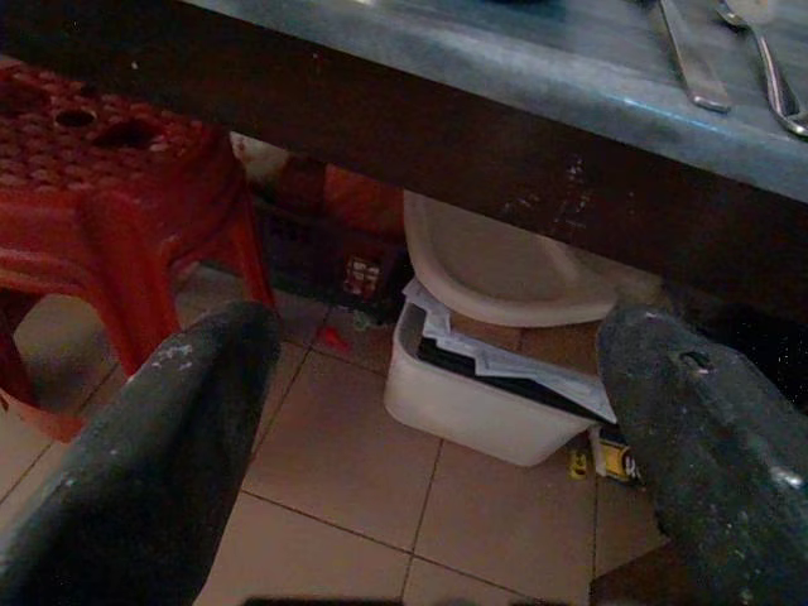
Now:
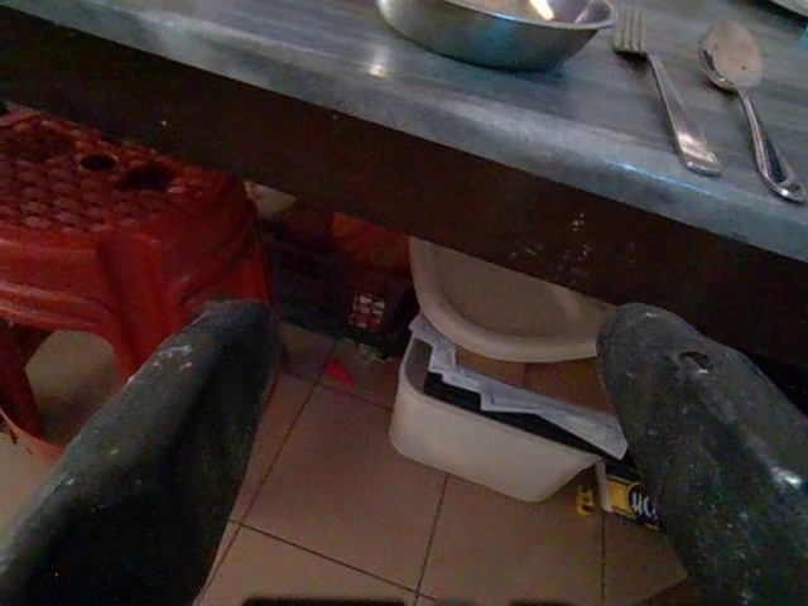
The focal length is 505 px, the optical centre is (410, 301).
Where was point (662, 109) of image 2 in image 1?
[668, 43]
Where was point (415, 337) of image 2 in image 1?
[410, 302]
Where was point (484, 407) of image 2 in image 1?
[478, 372]
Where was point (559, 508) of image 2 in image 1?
[553, 471]
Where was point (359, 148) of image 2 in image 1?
[340, 86]
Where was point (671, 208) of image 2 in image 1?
[675, 148]
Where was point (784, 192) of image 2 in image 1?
[798, 129]
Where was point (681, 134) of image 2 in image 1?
[688, 68]
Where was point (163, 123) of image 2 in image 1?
[133, 65]
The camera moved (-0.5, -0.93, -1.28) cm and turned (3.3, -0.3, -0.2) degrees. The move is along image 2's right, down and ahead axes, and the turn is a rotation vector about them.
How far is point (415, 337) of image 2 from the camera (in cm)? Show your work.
Same point in image 1: (410, 302)
Lens distortion: small
Corrected for the turn = (410, 302) rotated by (-3.3, 0.3, 0.2) degrees = (413, 331)
Disparity in y = 331 - 337 = -6 px, too small to triangulate
Estimated depth ~ 74.8 cm
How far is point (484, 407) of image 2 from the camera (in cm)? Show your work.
Same point in image 1: (478, 372)
Lens distortion: small
Corrected for the turn = (478, 372) rotated by (-3.3, 0.3, 0.2) degrees = (481, 402)
Disparity in y = 402 - 407 = -5 px, too small to triangulate
Estimated depth ~ 66.9 cm
